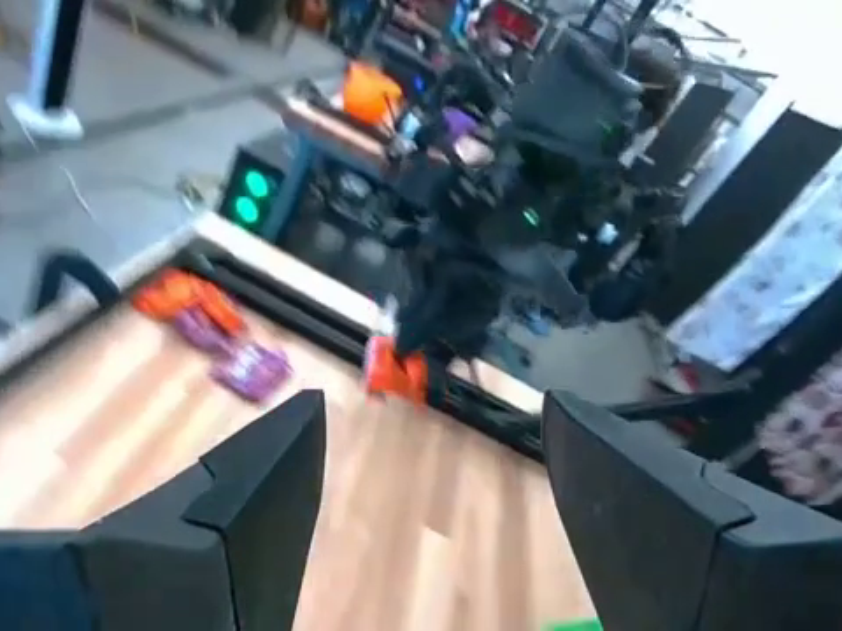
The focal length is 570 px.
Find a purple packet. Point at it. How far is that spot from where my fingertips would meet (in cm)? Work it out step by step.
Where the fingertips would meet: at (442, 419), depth ≈ 11.0 cm
Purple packet: at (255, 370), depth ≈ 65.8 cm
Ahead = object depth - fingertip depth = 65.8 - 11.0 = 54.8 cm
Right of the fingertips ≈ -16.5 cm
Down from the fingertips ≈ 3.9 cm
Total distance = √(ahead² + right² + down²) = √(54.8² + (-16.5)² + 3.9²) = 57.4 cm
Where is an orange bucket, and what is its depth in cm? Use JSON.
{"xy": [372, 90], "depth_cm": 187.0}
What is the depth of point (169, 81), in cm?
393.7
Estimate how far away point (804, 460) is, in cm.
240.5
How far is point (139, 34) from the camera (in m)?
4.450
